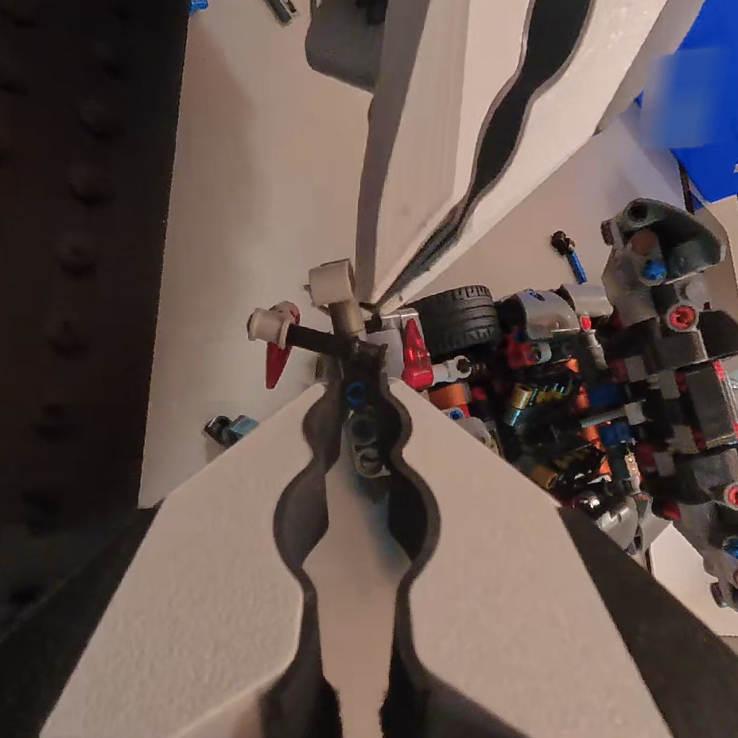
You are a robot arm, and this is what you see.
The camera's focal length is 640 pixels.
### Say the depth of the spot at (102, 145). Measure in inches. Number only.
7.2

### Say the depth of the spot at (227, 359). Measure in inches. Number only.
8.4

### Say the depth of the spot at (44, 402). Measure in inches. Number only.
5.9

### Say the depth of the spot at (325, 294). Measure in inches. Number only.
5.5

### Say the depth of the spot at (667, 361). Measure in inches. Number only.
6.6

